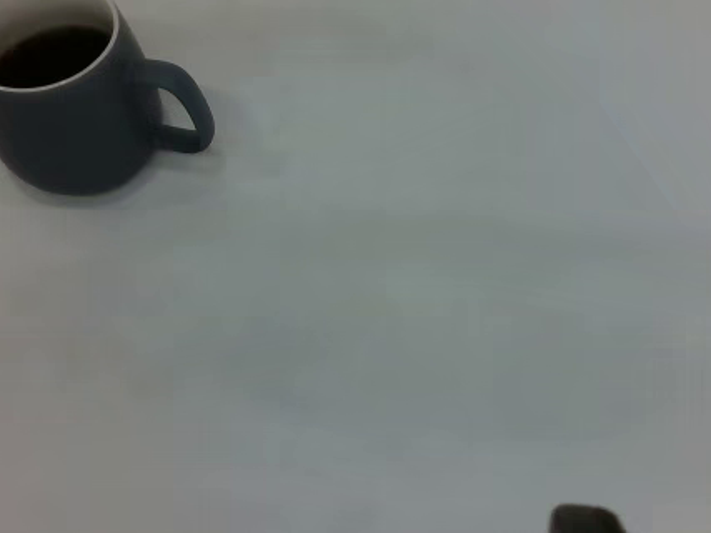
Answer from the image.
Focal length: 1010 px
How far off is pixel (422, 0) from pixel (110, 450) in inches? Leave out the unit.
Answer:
13.8
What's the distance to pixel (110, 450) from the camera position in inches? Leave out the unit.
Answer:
20.1
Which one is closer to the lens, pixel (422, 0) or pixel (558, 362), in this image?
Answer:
pixel (558, 362)
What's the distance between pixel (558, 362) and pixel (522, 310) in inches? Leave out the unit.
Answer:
1.4
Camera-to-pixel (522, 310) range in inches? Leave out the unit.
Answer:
21.5
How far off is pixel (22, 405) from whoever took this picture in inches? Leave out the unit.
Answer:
20.7
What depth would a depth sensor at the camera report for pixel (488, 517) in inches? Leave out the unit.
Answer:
19.2
